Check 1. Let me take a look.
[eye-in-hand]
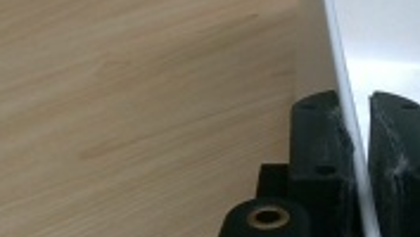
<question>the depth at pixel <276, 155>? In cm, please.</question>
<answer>26.8 centimetres</answer>
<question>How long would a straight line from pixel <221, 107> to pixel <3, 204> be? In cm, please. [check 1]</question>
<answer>11.7 centimetres</answer>
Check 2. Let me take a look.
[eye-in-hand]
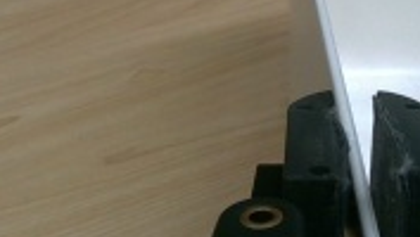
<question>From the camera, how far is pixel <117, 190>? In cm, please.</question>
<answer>26.7 centimetres</answer>
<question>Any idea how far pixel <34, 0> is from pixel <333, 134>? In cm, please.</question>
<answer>35.0 centimetres</answer>
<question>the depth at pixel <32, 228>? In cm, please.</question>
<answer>25.7 centimetres</answer>
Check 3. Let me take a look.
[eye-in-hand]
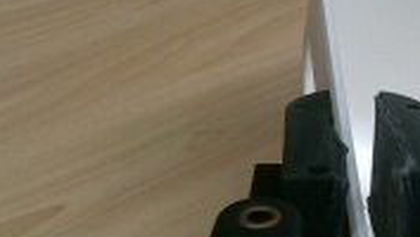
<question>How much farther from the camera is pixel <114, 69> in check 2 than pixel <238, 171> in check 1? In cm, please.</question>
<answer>7.1 centimetres</answer>
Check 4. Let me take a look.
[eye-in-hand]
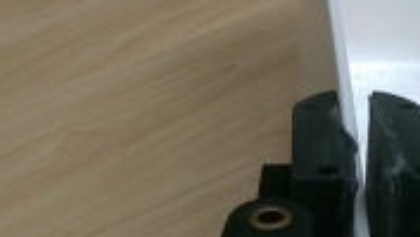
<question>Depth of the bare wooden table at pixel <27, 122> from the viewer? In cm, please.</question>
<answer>30.7 centimetres</answer>
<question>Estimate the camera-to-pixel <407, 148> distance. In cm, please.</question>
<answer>7.8 centimetres</answer>
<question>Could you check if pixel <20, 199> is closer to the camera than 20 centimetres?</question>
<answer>no</answer>
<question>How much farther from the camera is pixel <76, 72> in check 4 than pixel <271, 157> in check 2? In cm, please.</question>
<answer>6.1 centimetres</answer>
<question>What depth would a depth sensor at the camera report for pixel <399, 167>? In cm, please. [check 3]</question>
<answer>7.9 centimetres</answer>
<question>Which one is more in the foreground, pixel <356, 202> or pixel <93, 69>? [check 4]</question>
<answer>pixel <356, 202></answer>
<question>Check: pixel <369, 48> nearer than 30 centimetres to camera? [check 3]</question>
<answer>yes</answer>
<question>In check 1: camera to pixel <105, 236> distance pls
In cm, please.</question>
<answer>24.4 centimetres</answer>
